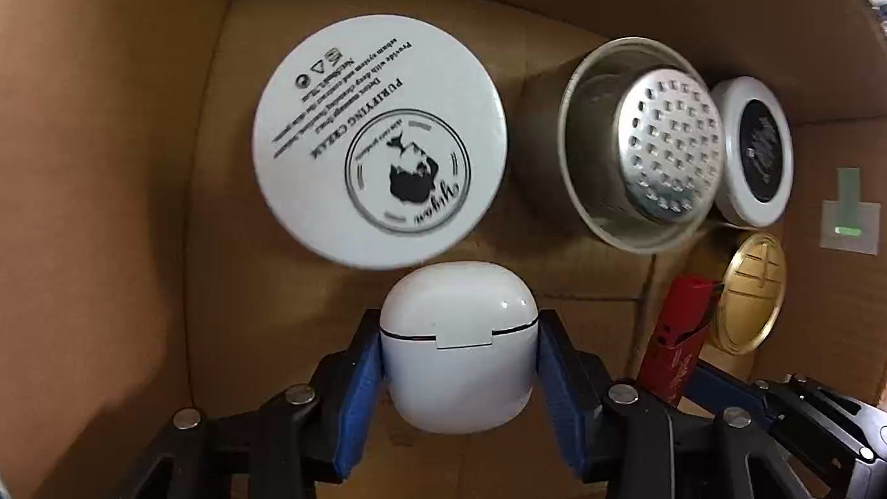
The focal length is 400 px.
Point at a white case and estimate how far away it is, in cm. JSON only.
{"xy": [458, 344], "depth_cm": 9.3}
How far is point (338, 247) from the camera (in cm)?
9.2
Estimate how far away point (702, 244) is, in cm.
15.9
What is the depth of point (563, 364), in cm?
8.3
